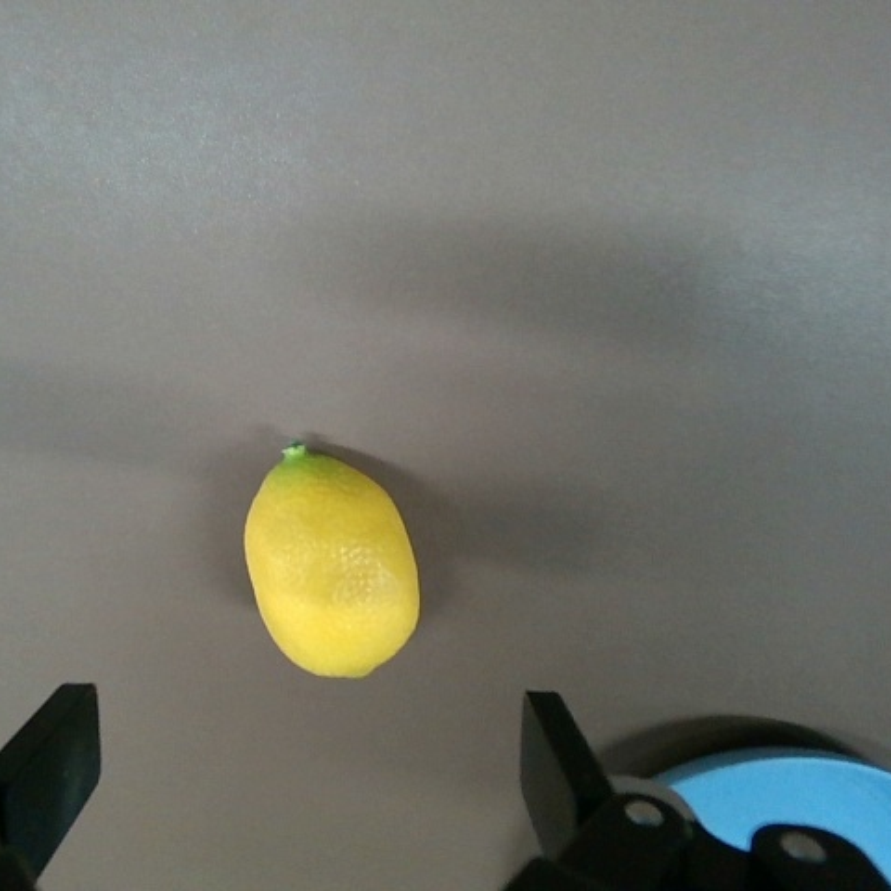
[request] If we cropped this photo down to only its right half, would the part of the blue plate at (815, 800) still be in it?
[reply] yes
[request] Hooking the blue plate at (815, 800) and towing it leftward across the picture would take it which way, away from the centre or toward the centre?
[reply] toward the centre
